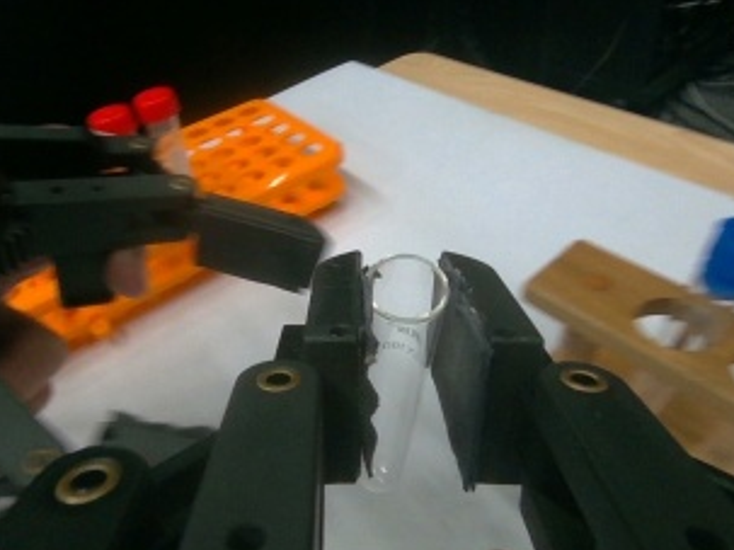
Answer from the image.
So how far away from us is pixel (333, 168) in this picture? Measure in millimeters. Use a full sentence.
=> The scene depth at pixel (333, 168) is 353 mm.
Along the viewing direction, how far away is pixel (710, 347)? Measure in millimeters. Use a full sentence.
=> From the viewpoint of this photo, pixel (710, 347) is 162 mm away.
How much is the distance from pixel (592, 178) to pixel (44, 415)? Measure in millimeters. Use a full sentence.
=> The Euclidean distance from pixel (592, 178) to pixel (44, 415) measures 375 mm.
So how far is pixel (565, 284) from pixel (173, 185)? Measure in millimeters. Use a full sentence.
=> distance from pixel (565, 284) to pixel (173, 185) is roughly 135 mm
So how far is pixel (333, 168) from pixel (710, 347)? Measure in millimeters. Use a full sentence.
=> distance from pixel (333, 168) to pixel (710, 347) is roughly 248 mm
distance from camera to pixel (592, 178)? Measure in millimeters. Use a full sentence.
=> Pixel (592, 178) lies at roughly 374 mm from the camera.
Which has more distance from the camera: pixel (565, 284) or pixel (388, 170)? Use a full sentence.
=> In terms of distance to the camera, between pixel (388, 170) and pixel (565, 284) the larger belongs to pixel (388, 170).
